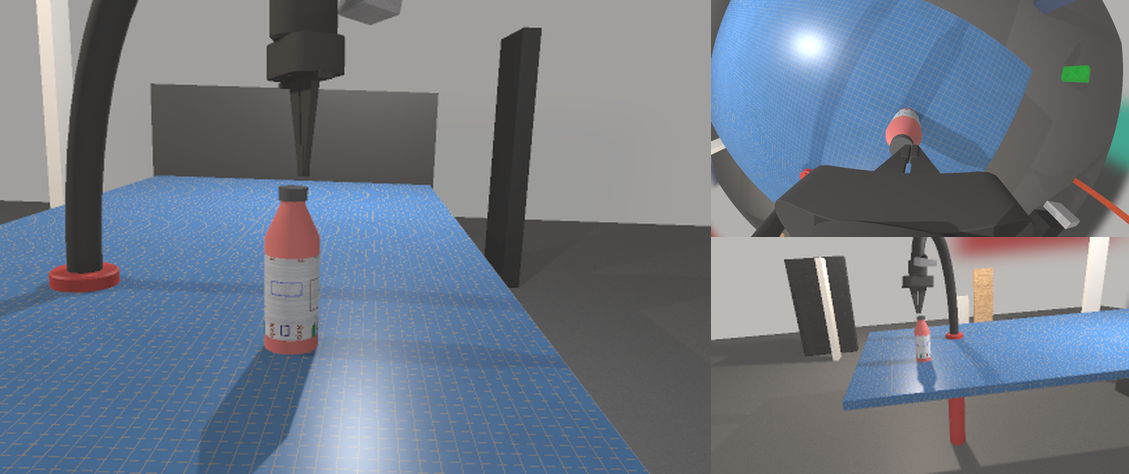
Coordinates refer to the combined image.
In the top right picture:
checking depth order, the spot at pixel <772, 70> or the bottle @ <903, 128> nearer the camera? The bottle @ <903, 128>.
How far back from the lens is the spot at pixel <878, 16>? 29.2 centimetres.
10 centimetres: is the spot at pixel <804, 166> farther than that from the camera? Yes.
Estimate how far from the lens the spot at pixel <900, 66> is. 32.0 centimetres.
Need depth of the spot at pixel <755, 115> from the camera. 31.0 centimetres.
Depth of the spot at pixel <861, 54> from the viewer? 30.8 centimetres.
